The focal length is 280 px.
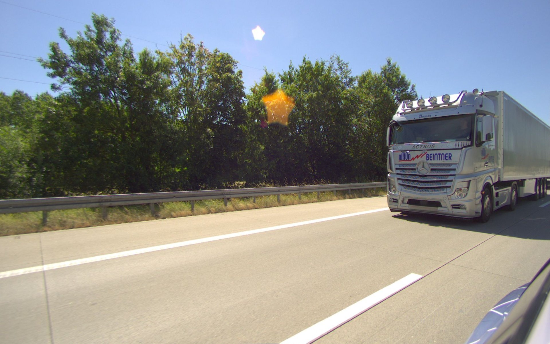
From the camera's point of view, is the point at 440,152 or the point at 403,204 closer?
the point at 440,152

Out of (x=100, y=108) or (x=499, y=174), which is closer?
(x=499, y=174)

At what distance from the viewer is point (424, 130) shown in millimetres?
9666

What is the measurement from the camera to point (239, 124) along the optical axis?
1978 cm

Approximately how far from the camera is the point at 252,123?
19.9 meters

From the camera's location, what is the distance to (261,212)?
9579 mm

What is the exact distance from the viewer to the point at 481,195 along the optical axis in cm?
767

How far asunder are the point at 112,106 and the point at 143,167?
9.68ft

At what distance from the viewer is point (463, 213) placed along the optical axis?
7.77 m

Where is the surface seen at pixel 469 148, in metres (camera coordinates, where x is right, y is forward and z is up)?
(5.31, 7.64, 0.51)

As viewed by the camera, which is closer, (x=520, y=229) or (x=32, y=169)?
(x=520, y=229)

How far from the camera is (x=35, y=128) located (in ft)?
38.5

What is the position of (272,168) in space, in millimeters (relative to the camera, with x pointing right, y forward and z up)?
(59, 17528, -22)

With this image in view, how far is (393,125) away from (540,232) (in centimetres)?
466

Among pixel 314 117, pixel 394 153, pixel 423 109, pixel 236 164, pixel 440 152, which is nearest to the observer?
pixel 440 152

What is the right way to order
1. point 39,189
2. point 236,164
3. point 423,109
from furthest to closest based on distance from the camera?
point 236,164 > point 39,189 > point 423,109

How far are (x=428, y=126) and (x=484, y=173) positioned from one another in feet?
9.72

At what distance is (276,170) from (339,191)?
427cm

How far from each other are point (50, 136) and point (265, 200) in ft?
30.7

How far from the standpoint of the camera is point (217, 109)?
1574cm

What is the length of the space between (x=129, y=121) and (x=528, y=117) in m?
16.5

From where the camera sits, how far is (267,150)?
1775 centimetres

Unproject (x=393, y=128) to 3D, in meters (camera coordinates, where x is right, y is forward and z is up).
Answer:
(4.19, 9.79, 1.32)
